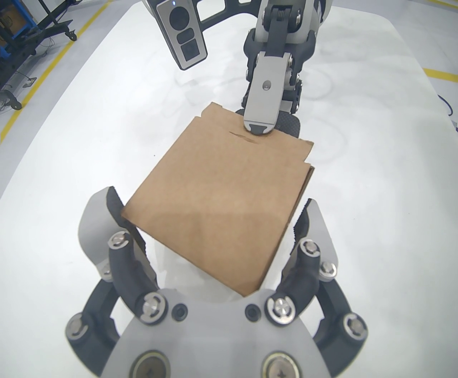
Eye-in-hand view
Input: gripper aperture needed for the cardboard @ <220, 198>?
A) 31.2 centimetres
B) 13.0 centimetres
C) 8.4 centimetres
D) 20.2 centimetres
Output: C
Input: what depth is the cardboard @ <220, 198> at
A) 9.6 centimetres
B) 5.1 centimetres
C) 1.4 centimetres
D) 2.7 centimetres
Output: A
